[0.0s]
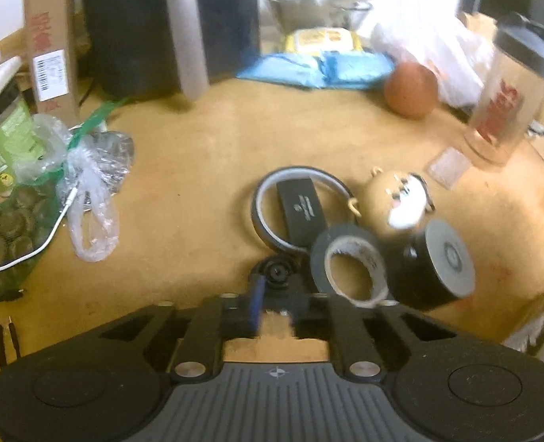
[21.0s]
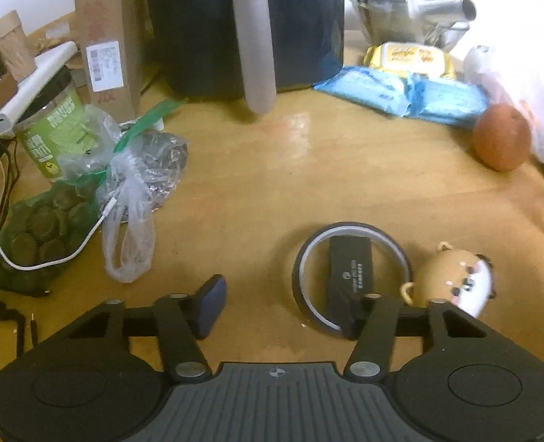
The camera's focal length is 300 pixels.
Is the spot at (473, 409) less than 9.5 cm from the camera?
Yes.
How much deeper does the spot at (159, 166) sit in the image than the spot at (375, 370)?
About 21.8 cm.
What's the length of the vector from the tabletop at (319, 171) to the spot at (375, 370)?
About 23.7 cm.
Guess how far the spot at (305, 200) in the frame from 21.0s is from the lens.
About 26.1 cm.
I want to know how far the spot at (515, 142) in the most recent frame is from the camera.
About 22.8 cm.
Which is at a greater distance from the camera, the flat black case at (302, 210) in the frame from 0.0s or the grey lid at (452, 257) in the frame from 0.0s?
The flat black case.
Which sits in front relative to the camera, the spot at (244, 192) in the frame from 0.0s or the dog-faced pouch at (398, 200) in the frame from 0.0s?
The dog-faced pouch at (398, 200) in the frame from 0.0s.
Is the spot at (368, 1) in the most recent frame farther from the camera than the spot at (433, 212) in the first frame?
Yes.
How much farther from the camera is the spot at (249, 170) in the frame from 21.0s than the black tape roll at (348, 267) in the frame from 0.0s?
6.6 cm.
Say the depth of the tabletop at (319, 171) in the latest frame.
About 28.1 cm.
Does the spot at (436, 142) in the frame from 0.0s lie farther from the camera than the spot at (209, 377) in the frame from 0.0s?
Yes.
